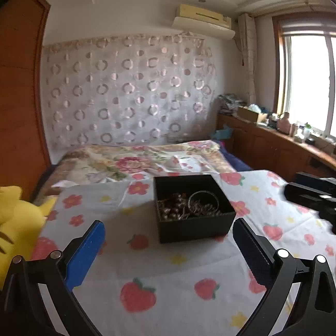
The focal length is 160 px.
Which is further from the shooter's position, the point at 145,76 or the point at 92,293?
the point at 145,76

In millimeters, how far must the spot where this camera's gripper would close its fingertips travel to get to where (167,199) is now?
210

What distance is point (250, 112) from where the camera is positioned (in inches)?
63.28

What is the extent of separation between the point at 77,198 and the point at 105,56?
1.915 meters

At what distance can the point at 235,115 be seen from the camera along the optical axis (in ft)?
6.112

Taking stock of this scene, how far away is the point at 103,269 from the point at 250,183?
1.391ft

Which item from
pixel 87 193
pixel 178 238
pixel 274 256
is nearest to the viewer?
pixel 274 256

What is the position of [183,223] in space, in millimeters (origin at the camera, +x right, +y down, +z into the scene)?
(23, 81, 225)

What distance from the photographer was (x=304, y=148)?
967mm

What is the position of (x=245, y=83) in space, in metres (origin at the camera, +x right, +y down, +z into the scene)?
(1.103, -1.229, 1.871)

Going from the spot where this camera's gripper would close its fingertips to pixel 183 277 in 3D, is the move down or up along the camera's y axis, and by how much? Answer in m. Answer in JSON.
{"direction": "down", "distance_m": 0.115}

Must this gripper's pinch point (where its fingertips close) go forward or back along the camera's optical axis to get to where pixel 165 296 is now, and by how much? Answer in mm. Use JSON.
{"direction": "forward", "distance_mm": 32}

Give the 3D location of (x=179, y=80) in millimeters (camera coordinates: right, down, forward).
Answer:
(150, -1148, 1851)

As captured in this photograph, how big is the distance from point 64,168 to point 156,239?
100.7 centimetres

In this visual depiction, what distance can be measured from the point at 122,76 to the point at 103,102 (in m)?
0.409

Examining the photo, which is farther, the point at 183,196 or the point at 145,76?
the point at 145,76

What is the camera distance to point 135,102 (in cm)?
186.1

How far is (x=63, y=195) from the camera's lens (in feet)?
1.131

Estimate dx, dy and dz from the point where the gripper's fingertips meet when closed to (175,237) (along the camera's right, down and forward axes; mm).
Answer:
(11, 71, 110)

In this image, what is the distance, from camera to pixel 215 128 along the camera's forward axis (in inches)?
90.34

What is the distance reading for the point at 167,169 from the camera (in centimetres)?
104.0

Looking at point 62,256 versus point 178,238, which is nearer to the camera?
point 62,256

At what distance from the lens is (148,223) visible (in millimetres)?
288

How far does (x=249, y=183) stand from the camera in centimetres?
42.1

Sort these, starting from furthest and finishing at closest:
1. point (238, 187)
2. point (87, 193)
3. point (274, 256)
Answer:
point (238, 187) > point (87, 193) > point (274, 256)

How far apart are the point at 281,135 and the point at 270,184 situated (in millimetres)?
1234

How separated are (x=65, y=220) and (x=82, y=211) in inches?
1.89
